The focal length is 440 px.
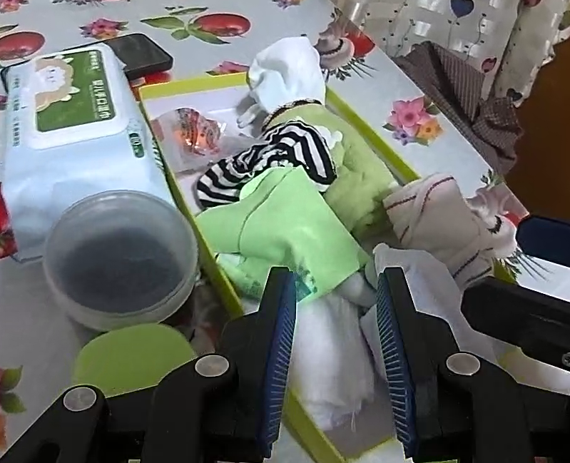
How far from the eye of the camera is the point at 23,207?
199mm

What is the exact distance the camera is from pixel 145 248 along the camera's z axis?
190 mm

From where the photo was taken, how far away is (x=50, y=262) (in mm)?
170

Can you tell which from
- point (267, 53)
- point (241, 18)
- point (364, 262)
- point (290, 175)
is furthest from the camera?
point (241, 18)

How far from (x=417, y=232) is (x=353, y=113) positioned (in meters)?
0.132

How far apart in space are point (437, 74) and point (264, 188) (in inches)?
21.61

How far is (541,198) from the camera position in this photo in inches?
37.43

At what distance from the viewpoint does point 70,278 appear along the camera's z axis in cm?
17.1

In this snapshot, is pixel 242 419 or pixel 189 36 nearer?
pixel 242 419

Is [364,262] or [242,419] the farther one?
[364,262]

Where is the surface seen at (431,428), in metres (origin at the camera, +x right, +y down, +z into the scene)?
(0.025, 0.036, 0.070)

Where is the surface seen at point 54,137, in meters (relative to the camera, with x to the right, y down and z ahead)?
(-0.127, -0.047, 0.212)

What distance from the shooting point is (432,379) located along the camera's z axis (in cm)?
7.9

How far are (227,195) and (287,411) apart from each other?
0.135 m

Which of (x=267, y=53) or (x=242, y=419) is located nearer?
(x=242, y=419)

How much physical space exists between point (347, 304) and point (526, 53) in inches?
32.96

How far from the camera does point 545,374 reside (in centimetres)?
23.4

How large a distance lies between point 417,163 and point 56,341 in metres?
0.301

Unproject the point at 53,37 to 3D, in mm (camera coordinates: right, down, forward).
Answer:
(-261, -200, 401)

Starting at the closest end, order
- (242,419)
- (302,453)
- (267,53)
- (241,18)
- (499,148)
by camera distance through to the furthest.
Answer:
(242,419) → (302,453) → (267,53) → (241,18) → (499,148)

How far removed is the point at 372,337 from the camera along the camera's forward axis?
21.3cm

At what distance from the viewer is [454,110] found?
65.7 cm

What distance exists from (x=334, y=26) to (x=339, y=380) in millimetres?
387
